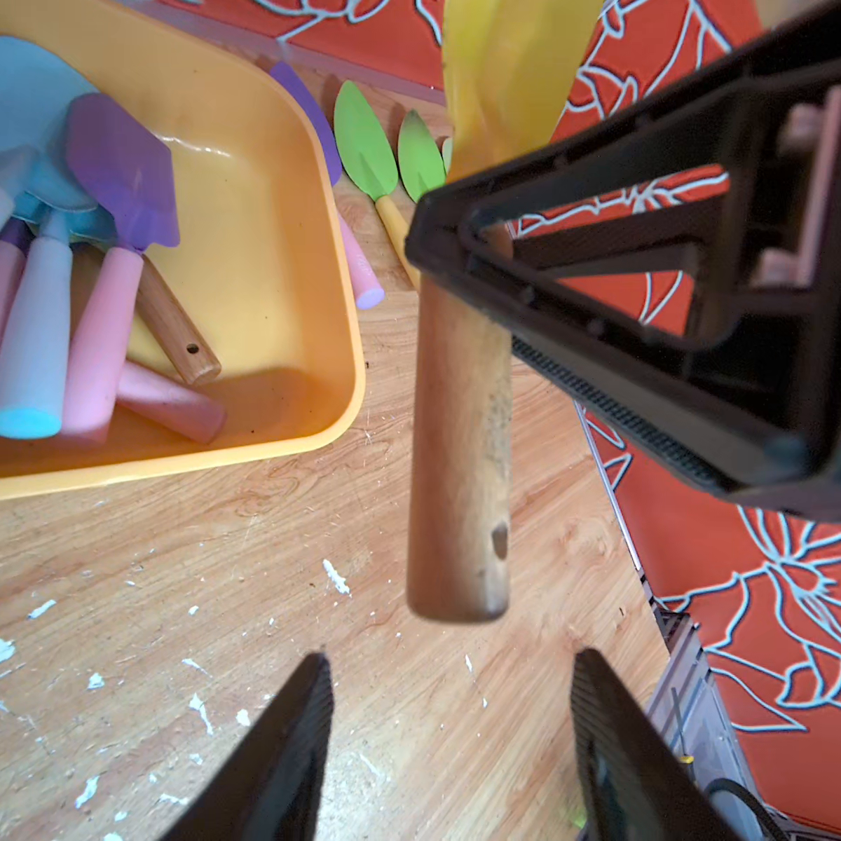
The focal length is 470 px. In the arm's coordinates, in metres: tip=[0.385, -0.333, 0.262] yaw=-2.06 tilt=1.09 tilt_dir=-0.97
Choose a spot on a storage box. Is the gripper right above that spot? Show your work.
Storage box: pixel (343, 408)
Where the gripper would land: (158, 652)
Offset right in the picture ≈ 0.056 m
Offset up in the picture ≈ 0.126 m
Picture right, in the arm's axes = (cos(yaw), sin(yaw)) = (cos(-2.06), sin(-2.06)) = (-0.470, -0.883)
Picture up, in the arm's axes = (-sin(yaw), cos(yaw)) = (0.883, -0.470)
Move = offset right × picture right + offset up × picture up = 0.056 × (-0.470, -0.883) + 0.126 × (0.883, -0.470) = (0.085, -0.109) m
Goal = tip + move = (0.385, -0.333) + (0.085, -0.109) = (0.470, -0.442) m
Distance to move = √(0.085² + (-0.109)²) = 0.138 m
Lined up (within 0.02 m)? 0.138 ≥ 0.02, so no
